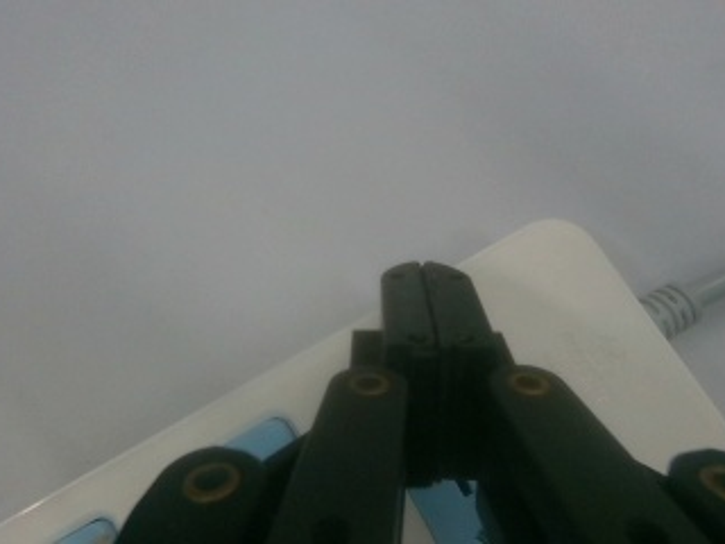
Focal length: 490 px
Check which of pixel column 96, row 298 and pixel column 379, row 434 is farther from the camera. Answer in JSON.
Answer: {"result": "pixel column 96, row 298"}
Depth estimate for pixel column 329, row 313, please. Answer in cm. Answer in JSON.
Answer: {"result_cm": 14.9}
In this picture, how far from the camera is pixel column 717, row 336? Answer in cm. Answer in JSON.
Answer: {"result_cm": 13.9}
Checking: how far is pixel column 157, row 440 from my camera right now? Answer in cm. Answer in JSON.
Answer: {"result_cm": 11.2}
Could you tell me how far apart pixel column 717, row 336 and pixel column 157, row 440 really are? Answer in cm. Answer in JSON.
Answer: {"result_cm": 15.3}
